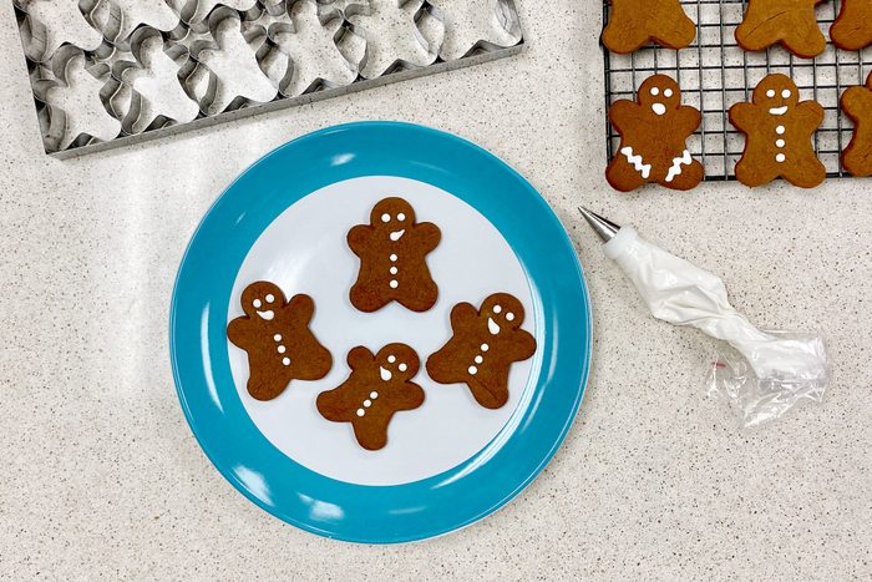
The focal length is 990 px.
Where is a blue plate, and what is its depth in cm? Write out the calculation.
Position in the image: (341, 496)
Opposite edges: (312, 530), (446, 133)
Size in the image = √((446 - 312)² + (530 - 133)²) = 419 px
Physical size ≈ 25.6 cm
Distance from the camera = focal length · physical size / size in the image = 990 · 25.6 / 419 = 60.5 cm
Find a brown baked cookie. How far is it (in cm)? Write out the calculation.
Position in the image: (277, 340)
Opposite edges: (258, 282), (290, 380)
Size in the image = √((290 - 258)² + (380 - 282)²) = 103 px
Physical size ≈ 6.3 cm
Distance from the camera = focal length · physical size / size in the image = 990 · 6.3 / 103 = 60.6 cm
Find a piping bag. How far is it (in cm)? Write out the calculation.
Position in the image: (709, 310)
Opposite edges: (579, 208), (819, 400)
Size in the image = √((819 - 579)² + (400 - 208)²) = 307 px
Physical size ≈ 18.4 cm
Distance from the camera = focal length · physical size / size in the image = 990 · 18.4 / 307 = 59.3 cm
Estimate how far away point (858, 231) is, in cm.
61.1
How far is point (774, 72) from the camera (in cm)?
60.6
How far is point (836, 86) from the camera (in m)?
0.598
